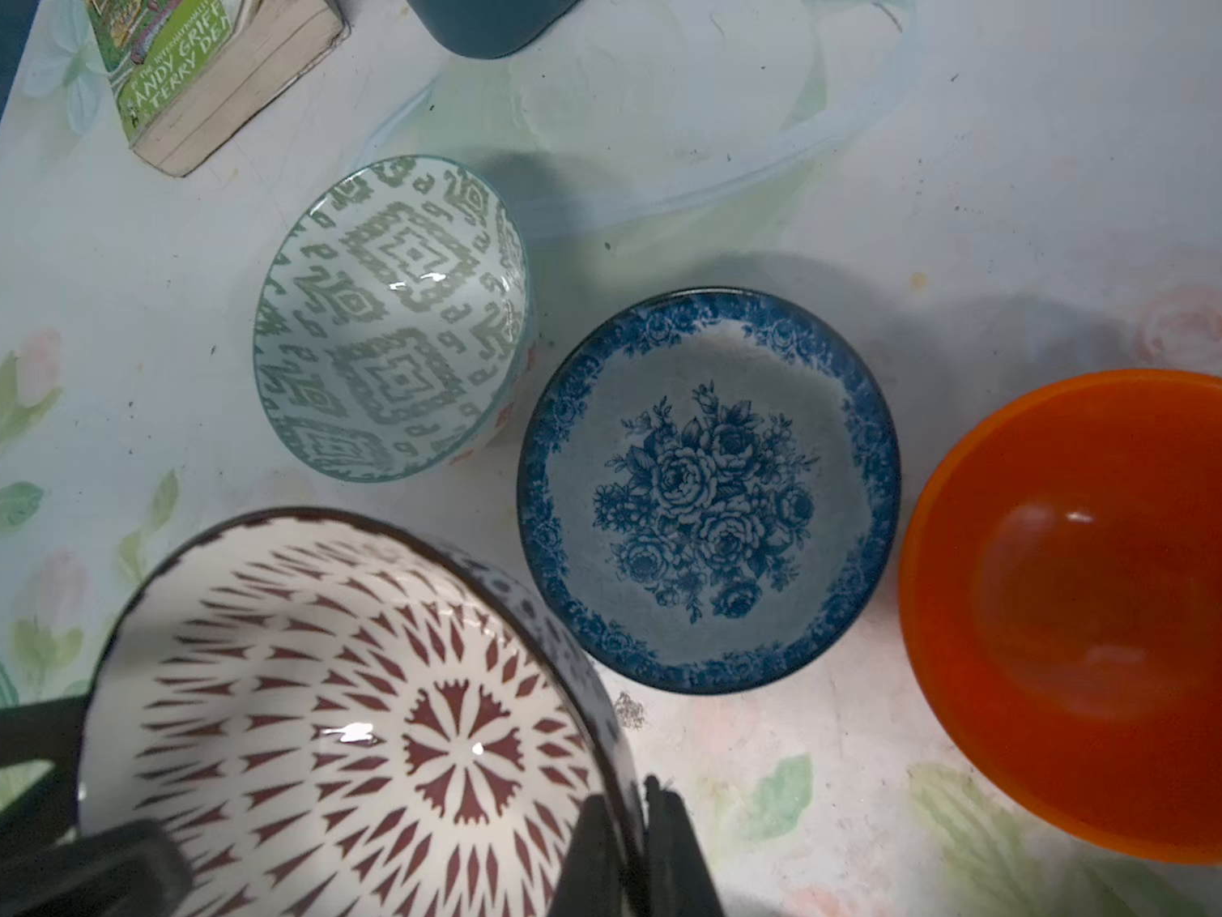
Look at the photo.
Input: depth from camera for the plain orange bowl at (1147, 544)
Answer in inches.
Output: The camera is 6.6in from the plain orange bowl at (1147, 544).
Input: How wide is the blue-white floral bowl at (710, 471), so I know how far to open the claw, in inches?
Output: Around 4.5in, I'd say.
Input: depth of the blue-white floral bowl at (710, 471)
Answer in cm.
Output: Roughly 21.2cm.
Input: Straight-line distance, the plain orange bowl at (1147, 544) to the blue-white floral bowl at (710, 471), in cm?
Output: roughly 13.7cm
